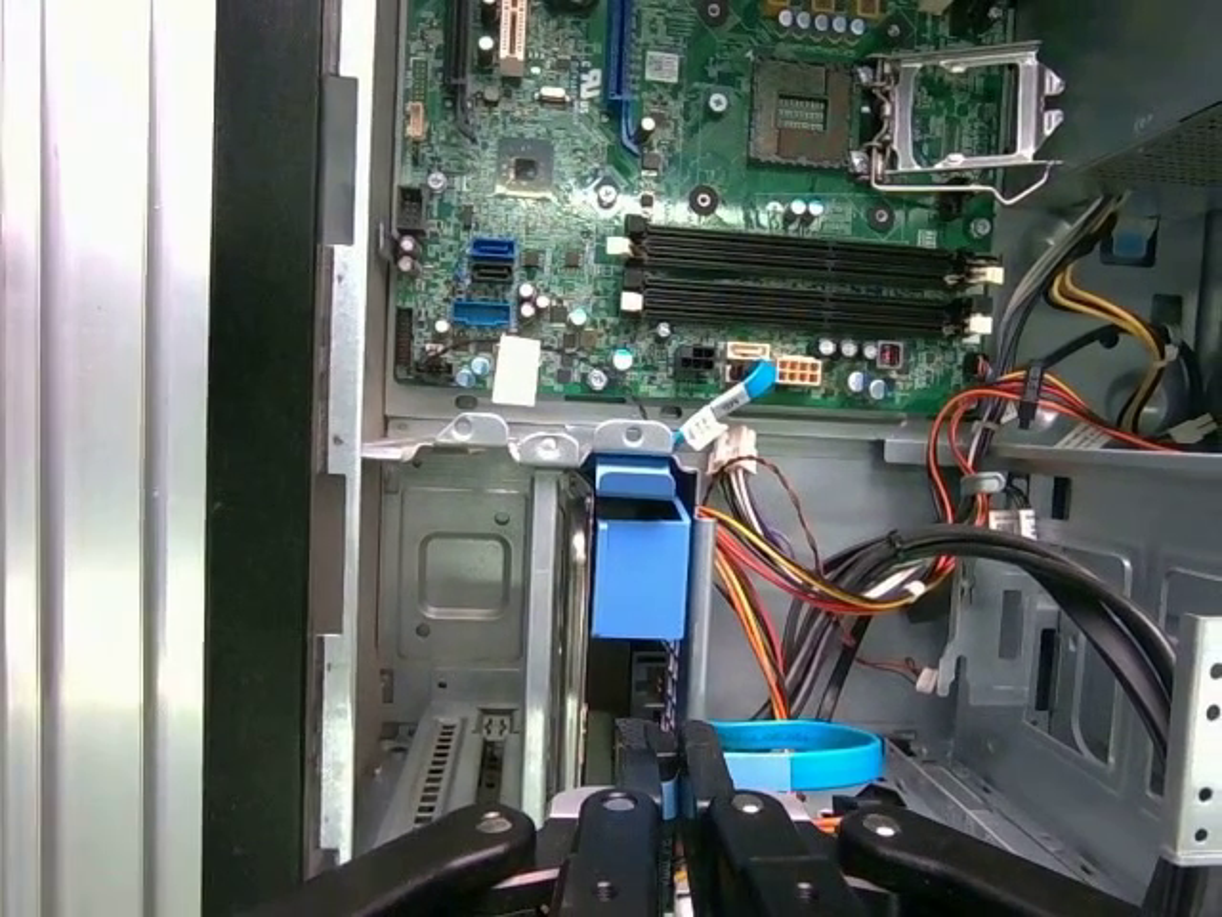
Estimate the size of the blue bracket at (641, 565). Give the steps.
Real size ≈ 4.0 cm
Endpoints: (640, 638), (643, 457)
Size in pixels = √((643 - 640)² + (638 - 457)²) = 181 px
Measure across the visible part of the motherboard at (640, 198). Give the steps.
Real size ≈ 24.5 cm
Endpoints: (396, 192), (993, 208)
Size in pixels = √((993 - 396)² + (208 - 192)²) = 597 px
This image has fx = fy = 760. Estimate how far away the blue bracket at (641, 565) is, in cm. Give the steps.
Depth = focal length × real size / size in pixels = 760 × 4.0 / 181 = 16.8 cm
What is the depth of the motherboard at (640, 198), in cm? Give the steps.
Depth = focal length × real size / size in pixels = 760 × 24.5 / 597 = 31.2 cm
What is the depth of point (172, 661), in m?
0.14
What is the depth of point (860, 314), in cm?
30.7
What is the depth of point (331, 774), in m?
0.15
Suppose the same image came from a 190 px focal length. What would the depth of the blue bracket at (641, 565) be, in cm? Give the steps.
Depth = focal length × real size / size in pixels = 190 × 4.0 / 181 = 4.2 cm
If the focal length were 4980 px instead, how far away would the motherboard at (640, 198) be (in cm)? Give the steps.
Depth = focal length × real size / size in pixels = 4980 × 24.5 / 597 = 204.4 cm
